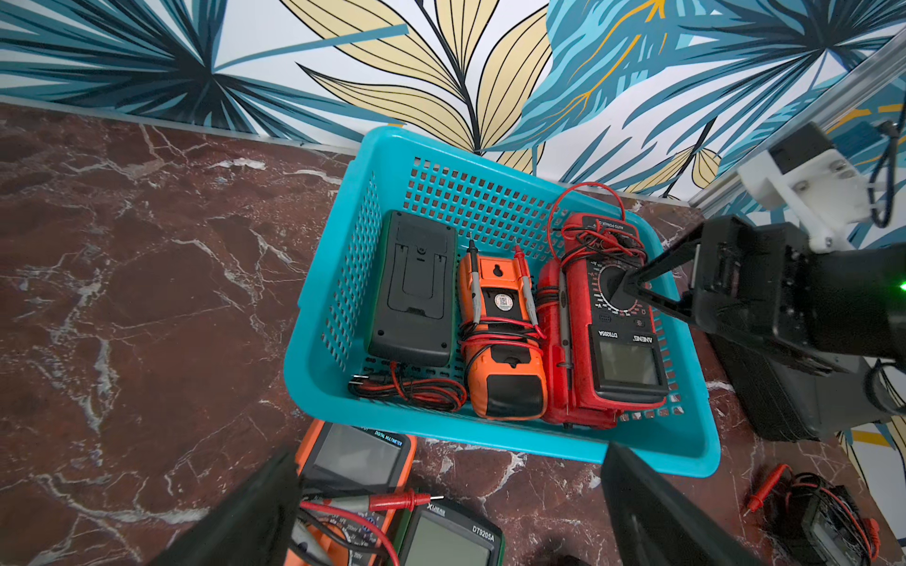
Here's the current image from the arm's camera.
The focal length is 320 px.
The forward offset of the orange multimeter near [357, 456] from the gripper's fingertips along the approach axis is 0.095 m.
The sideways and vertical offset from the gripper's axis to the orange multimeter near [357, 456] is 0.071 m left and 0.130 m down.
